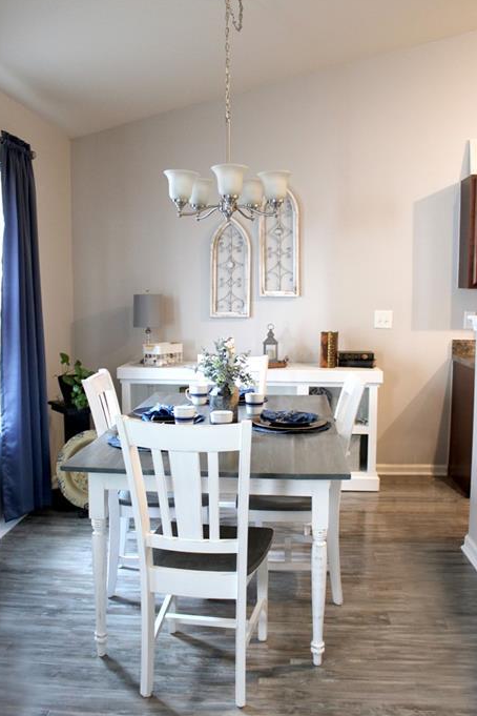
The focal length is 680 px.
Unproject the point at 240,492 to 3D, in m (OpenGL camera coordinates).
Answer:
(0.00, -0.43, -2.17)

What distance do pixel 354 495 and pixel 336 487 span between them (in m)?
1.69

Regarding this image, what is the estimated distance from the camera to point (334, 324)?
5.03 m

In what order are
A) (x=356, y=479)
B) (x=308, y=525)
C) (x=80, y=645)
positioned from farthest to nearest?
(x=356, y=479), (x=308, y=525), (x=80, y=645)

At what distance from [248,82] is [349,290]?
1617mm

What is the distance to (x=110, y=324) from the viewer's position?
516cm

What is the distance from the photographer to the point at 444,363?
195 inches

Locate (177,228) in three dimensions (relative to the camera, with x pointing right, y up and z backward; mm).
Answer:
(-457, 960, -5081)

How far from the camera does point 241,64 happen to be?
4.35 m

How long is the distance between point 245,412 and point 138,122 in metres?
2.74

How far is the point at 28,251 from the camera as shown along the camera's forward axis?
3.91 meters

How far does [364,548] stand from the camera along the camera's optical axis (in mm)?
3643

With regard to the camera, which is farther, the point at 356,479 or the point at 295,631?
the point at 356,479

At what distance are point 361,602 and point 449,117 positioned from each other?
3395 millimetres

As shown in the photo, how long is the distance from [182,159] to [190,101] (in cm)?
40

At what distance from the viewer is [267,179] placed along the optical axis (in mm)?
3059

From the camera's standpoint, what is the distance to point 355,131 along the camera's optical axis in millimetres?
4879

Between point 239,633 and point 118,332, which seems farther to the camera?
point 118,332

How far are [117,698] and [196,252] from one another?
11.1 feet

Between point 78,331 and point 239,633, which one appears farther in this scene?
point 78,331

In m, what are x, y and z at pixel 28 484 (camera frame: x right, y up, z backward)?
(-1.21, -0.73, -3.92)

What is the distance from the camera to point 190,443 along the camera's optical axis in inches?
82.8

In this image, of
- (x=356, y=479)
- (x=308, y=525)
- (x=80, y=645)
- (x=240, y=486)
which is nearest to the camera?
(x=240, y=486)
